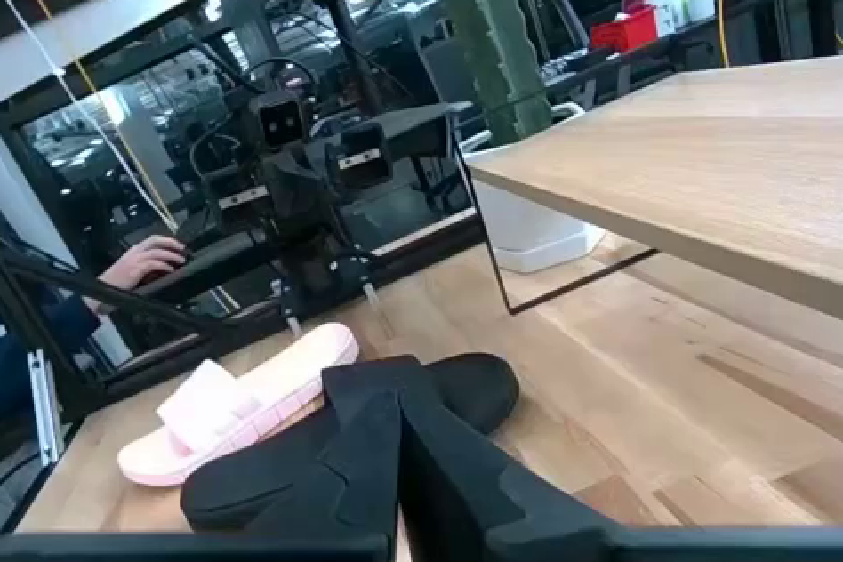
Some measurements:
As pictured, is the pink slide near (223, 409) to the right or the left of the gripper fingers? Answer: left
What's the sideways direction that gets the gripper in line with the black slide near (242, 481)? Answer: left
